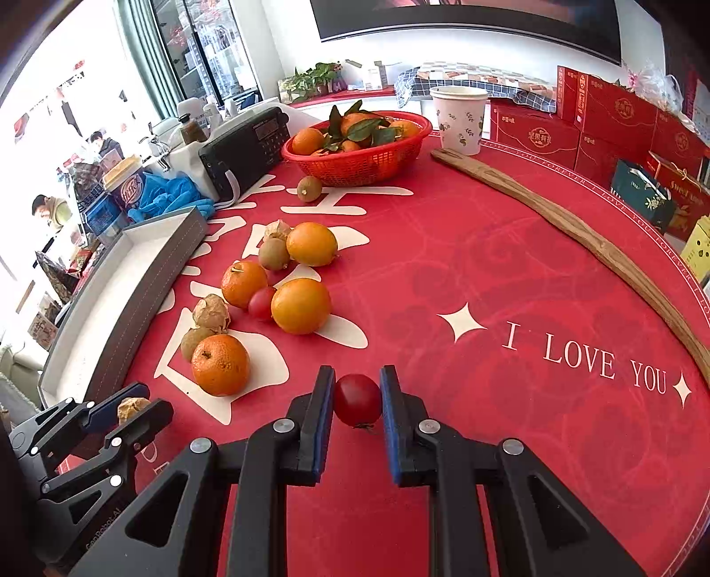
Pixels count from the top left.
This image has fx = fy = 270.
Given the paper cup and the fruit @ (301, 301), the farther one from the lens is the paper cup.
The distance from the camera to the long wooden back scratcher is 18 centimetres.
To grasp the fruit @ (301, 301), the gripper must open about 3 centimetres.
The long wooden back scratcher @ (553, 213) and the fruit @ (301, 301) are 22 centimetres apart.
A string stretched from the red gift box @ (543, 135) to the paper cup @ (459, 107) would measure 104 centimetres.
